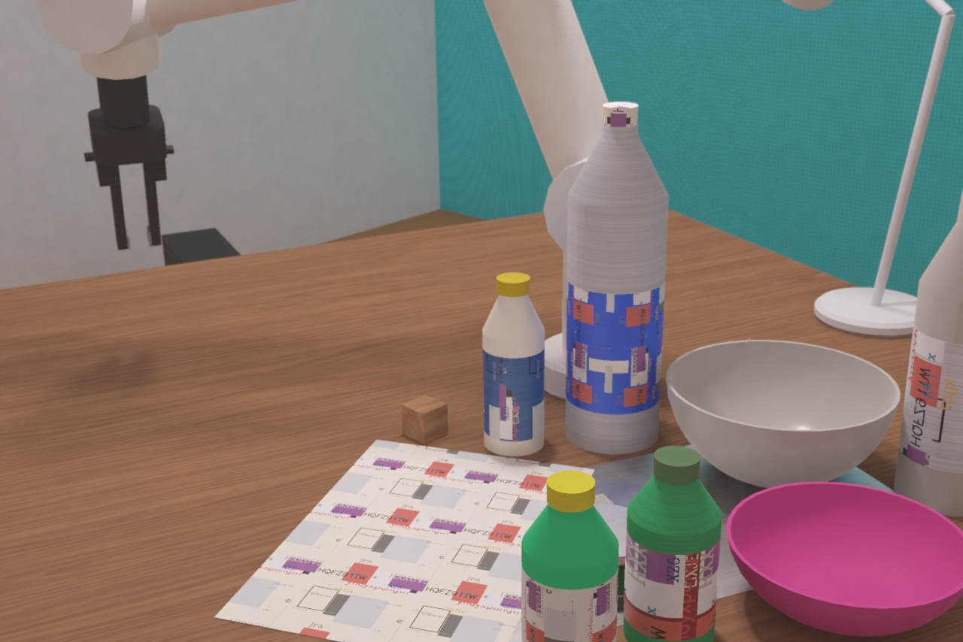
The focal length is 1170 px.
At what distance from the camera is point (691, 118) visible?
163.15 inches

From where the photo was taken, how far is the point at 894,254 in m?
3.764

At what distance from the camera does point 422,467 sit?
3.425ft

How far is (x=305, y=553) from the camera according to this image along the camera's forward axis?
0.912 meters

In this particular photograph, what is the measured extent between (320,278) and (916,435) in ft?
2.776

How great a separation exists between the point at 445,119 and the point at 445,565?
4.208 m

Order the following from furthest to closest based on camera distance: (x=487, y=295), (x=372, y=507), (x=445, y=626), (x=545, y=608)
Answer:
(x=487, y=295) > (x=372, y=507) > (x=445, y=626) > (x=545, y=608)

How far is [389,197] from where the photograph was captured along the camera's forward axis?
489.2 cm

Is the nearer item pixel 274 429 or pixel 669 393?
pixel 669 393

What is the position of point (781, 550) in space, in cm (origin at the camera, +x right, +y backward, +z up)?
(22.7, -88.3, -17.4)

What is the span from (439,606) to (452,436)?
0.915ft

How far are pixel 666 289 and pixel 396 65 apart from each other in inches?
136.07

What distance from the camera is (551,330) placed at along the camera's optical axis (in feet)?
4.470

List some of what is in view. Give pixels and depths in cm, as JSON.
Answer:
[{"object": "block", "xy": [424, 419], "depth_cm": 108.2}, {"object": "bottle", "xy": [513, 370], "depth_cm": 103.4}]

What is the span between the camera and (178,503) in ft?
3.254

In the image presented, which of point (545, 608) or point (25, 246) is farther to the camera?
point (25, 246)

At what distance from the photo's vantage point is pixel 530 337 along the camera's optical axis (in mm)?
1028

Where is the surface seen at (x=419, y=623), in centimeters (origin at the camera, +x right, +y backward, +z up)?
(-4.4, -82.4, -21.4)
